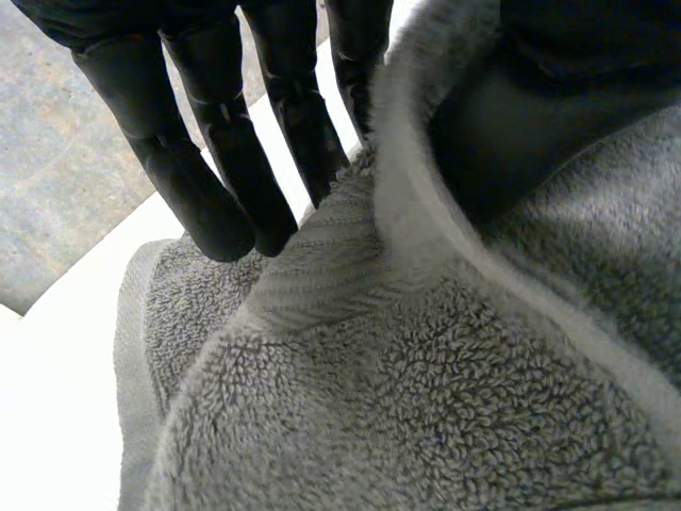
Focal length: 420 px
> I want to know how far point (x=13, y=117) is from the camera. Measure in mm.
537
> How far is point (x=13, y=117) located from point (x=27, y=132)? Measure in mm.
21
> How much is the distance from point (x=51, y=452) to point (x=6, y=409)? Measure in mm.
151
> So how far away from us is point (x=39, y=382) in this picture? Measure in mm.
384
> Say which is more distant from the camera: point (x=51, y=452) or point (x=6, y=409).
point (x=6, y=409)
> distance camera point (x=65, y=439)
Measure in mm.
286
